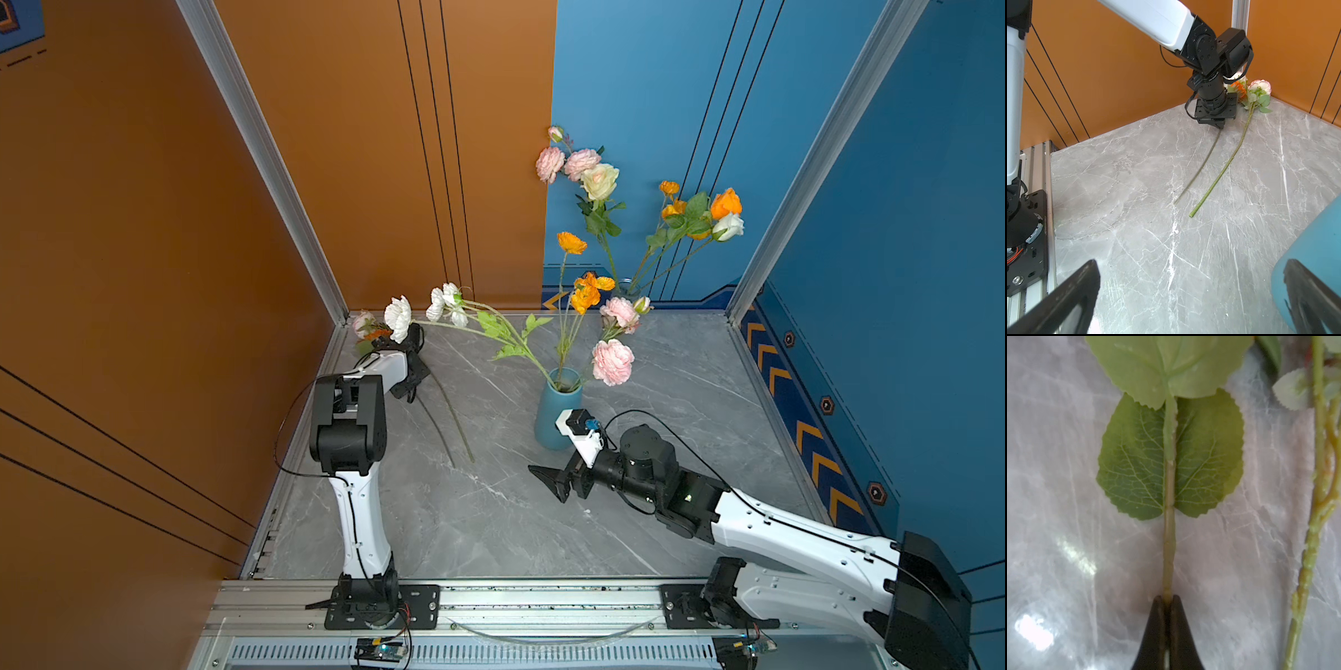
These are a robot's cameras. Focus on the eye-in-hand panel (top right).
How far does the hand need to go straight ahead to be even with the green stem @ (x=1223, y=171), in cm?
31 cm
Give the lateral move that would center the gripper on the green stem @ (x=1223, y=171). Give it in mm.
right by 77 mm
